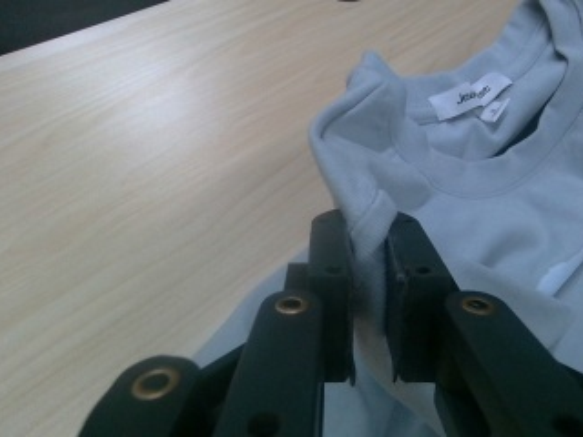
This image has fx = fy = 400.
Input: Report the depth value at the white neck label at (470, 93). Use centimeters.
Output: ~22.1cm
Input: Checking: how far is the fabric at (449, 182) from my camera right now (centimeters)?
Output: ~19.9cm
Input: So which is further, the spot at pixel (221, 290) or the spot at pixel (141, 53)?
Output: the spot at pixel (141, 53)
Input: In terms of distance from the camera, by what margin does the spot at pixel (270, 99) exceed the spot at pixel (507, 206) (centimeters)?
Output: ~10.3cm
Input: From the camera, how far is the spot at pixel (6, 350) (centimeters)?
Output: ~19.4cm
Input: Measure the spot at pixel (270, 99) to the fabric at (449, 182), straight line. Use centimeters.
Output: ~16.1cm
